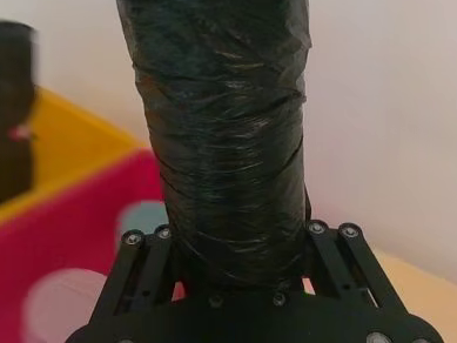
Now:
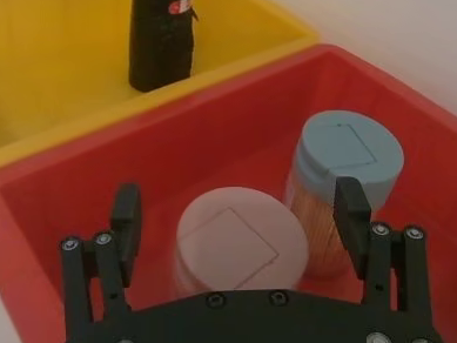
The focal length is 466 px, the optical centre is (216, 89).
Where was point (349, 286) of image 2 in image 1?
hidden
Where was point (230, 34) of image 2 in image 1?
[67, 147]
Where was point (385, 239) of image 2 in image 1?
on the gripper
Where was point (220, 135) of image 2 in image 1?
[61, 234]
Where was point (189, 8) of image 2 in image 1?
[28, 132]
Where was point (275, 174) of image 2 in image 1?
[112, 259]
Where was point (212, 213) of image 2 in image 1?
[51, 291]
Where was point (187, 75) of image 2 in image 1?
[28, 188]
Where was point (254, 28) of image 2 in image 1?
[86, 141]
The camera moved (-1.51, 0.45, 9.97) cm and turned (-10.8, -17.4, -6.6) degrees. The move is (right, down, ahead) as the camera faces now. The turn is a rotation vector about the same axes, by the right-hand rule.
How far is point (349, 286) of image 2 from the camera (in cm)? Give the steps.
In image 1: hidden, so can't triangulate
Depth ≈ 25.2 cm
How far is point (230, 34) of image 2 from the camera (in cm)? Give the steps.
In image 1: (67, 147)
Lens distortion: small
Corrected for the turn = (67, 147) rotated by (10.8, 17.4, 6.6) degrees = (213, 49)
Parallax in x = 213 − 230 = -17 px
Pixels from centre = 213 − 216 = -3 px
Depth = (focal length × move right − pixels from centre × move ahead) / parallax = (466 × (-1.51) − (-3) × 9.97) / (-17) = (-703.66 − (-29.91)) / (-17) = -673.75 / (-17) = 39.6 cm
